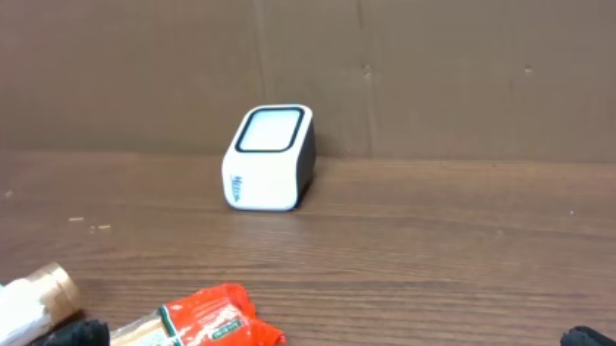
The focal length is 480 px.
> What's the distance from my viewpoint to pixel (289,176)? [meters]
approx. 0.525 meters
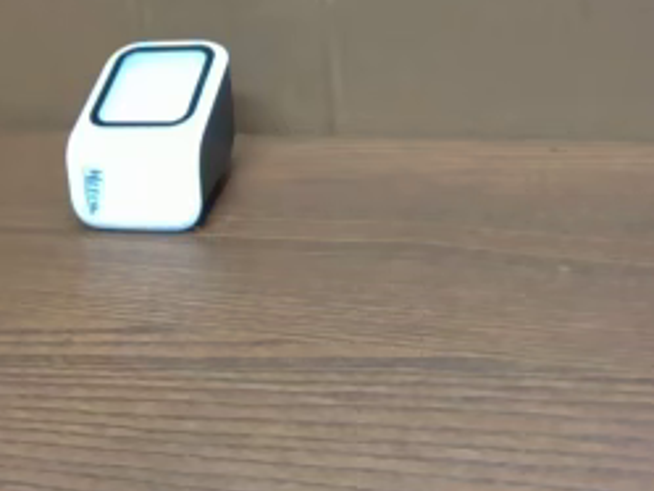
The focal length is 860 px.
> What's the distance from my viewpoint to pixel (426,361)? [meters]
approx. 0.414 meters
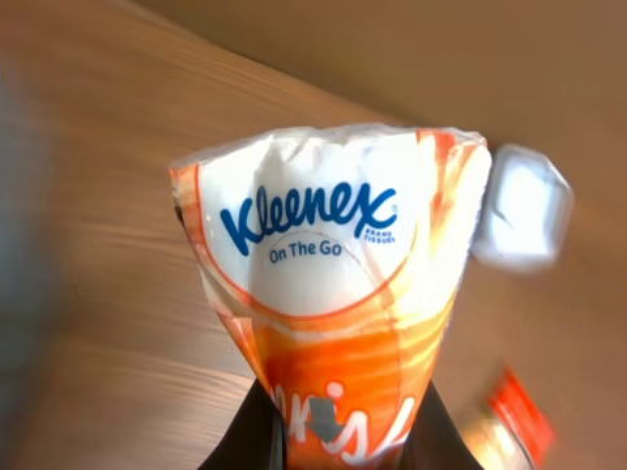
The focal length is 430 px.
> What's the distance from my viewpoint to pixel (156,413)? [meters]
approx. 0.416 meters
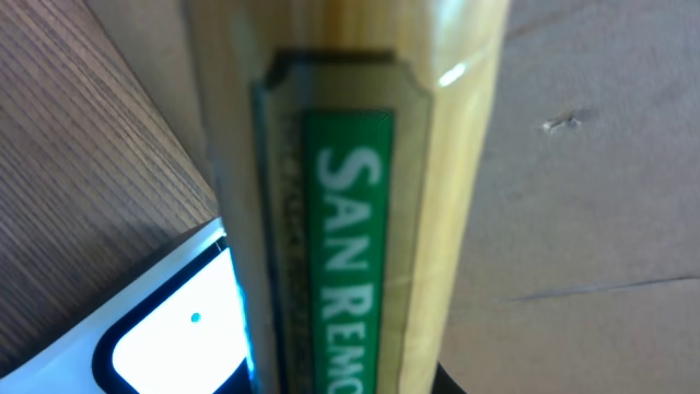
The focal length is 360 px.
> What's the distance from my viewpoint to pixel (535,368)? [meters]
approx. 0.234 meters
